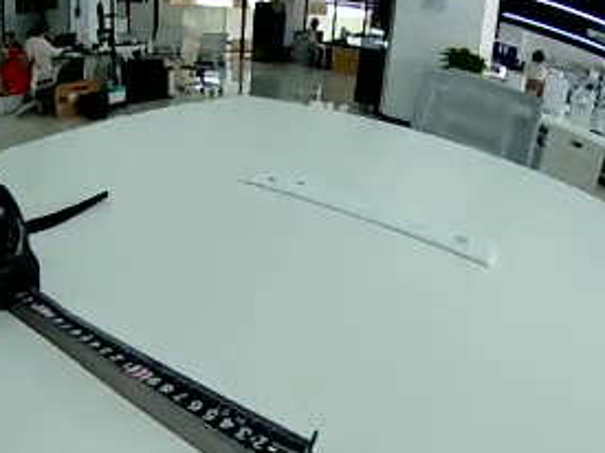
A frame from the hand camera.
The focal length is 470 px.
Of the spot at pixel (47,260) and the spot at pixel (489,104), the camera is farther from the spot at pixel (489,104).
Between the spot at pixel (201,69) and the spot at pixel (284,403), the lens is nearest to the spot at pixel (284,403).
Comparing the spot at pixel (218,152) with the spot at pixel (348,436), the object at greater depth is the spot at pixel (218,152).
